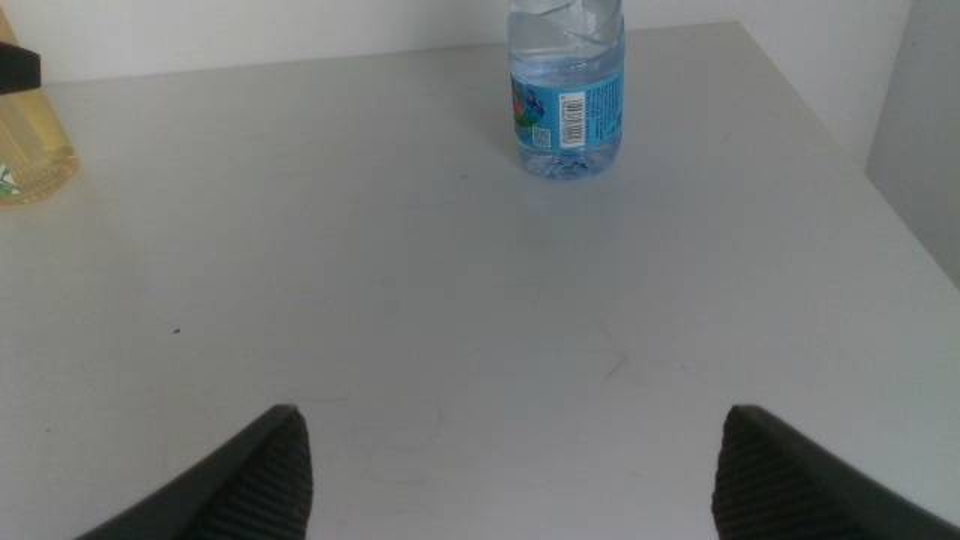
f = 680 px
Q: In the tool frame, what is the left/right and up/down move toward the bottle @ (x=564, y=32)?
A: Slide 1.5 inches right and 2.5 inches up.
Q: Along the gripper's pointing direction, would the bottle @ (x=564, y=32) lie beyond a 5 inches advance? (Y/N)
A: Y
